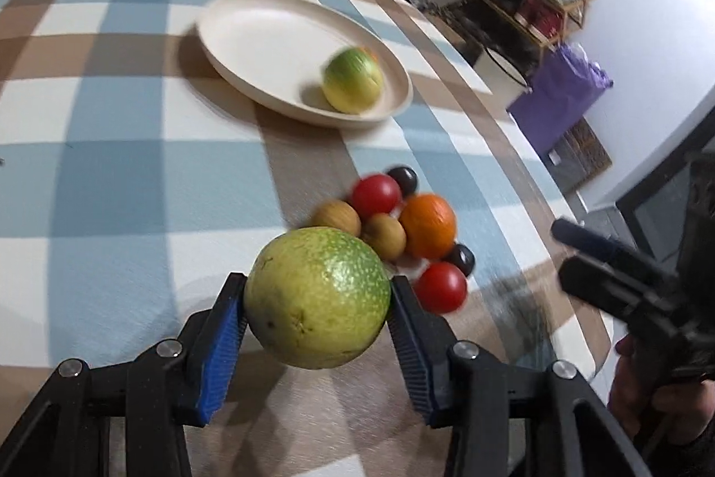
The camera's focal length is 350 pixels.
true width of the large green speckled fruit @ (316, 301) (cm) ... 4.4
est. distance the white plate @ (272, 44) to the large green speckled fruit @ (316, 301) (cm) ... 26.6
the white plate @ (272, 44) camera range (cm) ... 29.7
